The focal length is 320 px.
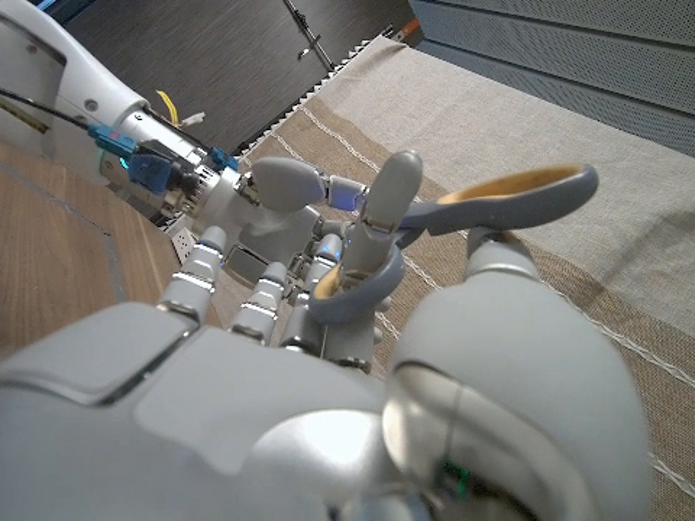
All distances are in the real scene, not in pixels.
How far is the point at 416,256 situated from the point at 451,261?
2.58 inches

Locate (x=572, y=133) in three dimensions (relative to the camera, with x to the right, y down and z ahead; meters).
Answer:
(0.435, -0.226, 0.634)

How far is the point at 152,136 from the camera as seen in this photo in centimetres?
24.7

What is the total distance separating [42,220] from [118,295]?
0.129m

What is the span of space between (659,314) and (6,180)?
2.977ft

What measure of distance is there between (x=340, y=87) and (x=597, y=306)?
82.3 cm

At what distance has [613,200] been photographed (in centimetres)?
54.3

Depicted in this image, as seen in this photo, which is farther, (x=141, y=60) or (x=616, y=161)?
(x=141, y=60)

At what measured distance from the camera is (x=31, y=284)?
342 millimetres

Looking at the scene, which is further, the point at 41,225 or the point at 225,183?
the point at 41,225

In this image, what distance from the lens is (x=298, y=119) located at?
3.163 feet

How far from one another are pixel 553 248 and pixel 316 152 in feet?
1.961

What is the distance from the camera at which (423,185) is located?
2.304 ft

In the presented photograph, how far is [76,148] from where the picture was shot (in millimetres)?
238

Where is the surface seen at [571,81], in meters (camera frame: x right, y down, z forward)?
(0.944, -0.695, 1.389)

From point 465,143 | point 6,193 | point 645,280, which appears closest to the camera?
point 6,193

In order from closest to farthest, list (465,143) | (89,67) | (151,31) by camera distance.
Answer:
(89,67)
(465,143)
(151,31)

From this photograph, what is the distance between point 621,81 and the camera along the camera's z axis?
1.239 m

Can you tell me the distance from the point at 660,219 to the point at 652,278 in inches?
3.54

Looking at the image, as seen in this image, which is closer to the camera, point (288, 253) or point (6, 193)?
point (288, 253)

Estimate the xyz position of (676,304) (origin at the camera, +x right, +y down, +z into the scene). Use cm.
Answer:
(46.2, 5.8, 45.3)

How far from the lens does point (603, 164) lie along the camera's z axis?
0.584m

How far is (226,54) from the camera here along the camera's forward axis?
1.572 m
